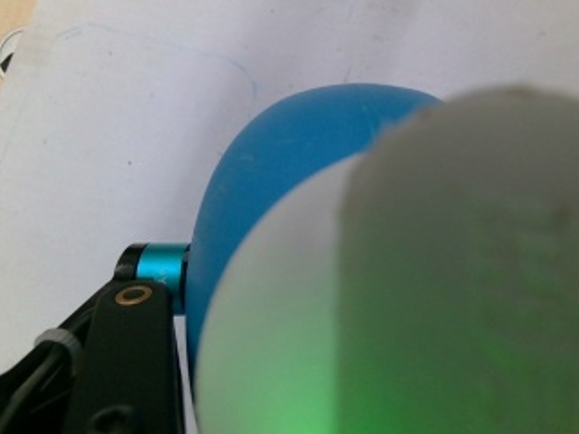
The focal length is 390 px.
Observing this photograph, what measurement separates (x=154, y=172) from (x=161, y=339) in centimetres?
25.6

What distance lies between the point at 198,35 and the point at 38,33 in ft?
0.434

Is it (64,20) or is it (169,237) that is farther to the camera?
(64,20)

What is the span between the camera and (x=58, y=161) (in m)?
0.315

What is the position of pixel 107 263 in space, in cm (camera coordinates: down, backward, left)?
(3.5, -30.2, 13.6)

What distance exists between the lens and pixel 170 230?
30.2 cm

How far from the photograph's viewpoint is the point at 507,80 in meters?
0.296

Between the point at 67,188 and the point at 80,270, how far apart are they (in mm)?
64

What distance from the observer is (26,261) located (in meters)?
0.307

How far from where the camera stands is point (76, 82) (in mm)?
323

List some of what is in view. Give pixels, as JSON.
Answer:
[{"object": "blurred white cap", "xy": [487, 272]}]

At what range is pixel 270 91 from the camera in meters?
0.310

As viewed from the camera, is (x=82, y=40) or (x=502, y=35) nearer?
(x=502, y=35)

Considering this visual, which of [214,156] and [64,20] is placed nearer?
[214,156]

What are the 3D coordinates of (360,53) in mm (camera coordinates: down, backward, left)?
(-130, -308, -57)

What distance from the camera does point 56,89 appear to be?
324 millimetres

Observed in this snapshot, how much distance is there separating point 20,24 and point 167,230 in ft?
0.775

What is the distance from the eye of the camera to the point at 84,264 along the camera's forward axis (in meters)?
0.303
